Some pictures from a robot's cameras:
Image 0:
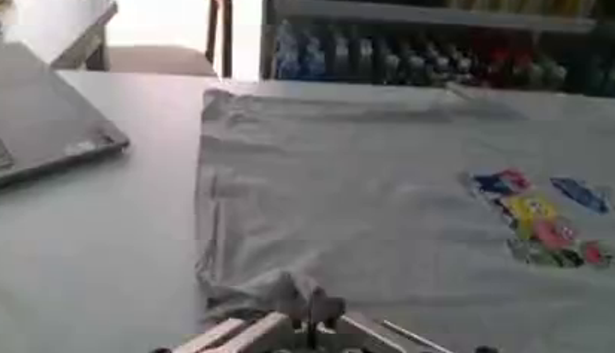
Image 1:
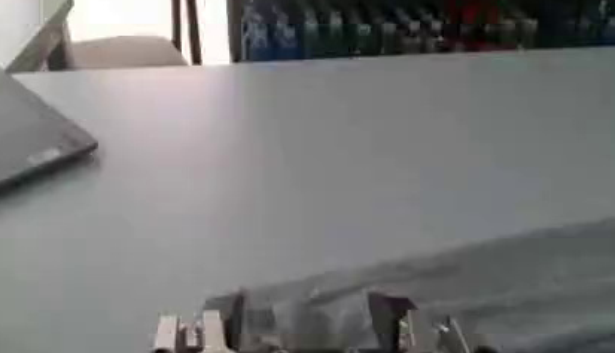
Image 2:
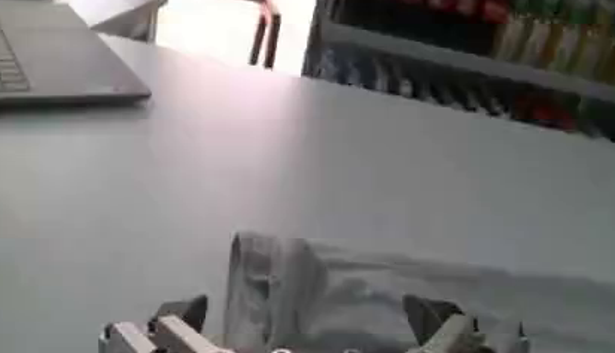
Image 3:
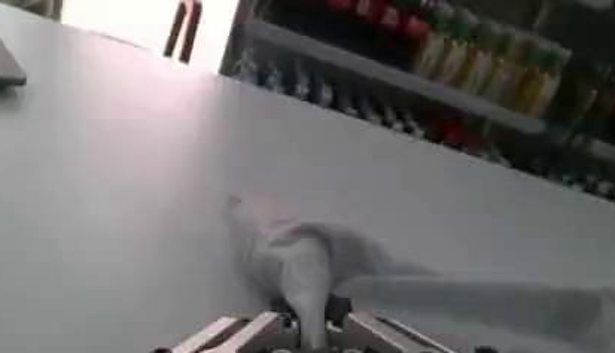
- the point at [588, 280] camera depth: 17 inches.
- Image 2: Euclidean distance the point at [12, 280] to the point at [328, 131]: 13 inches.
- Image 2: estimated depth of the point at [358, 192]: 16 inches.
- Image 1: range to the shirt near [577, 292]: 13 inches.
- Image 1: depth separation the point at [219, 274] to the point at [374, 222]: 2 inches.
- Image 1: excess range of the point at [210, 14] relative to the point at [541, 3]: 12 inches.
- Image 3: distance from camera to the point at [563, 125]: 56 inches.
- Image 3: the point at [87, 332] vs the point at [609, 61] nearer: The point at [87, 332].
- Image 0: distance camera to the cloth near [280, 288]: 13 inches.
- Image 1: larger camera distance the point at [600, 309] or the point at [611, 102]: The point at [611, 102].
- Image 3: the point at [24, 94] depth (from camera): 14 inches.
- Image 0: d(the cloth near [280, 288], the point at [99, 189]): 8 inches.
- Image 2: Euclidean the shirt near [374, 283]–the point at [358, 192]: 4 inches.
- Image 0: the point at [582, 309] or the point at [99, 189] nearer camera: The point at [582, 309].
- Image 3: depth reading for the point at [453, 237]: 16 inches.
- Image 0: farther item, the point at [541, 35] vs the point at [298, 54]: The point at [541, 35].
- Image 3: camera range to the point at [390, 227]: 15 inches.
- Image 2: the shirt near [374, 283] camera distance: 12 inches.
